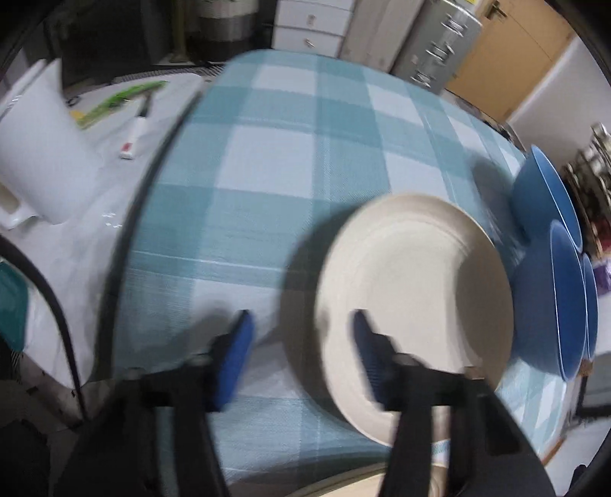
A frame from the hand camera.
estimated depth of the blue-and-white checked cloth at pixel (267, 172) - 7 in
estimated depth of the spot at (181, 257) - 6 in
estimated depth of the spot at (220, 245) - 6 in
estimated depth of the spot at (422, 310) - 6 in
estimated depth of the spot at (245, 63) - 9 in
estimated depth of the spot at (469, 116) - 12 in
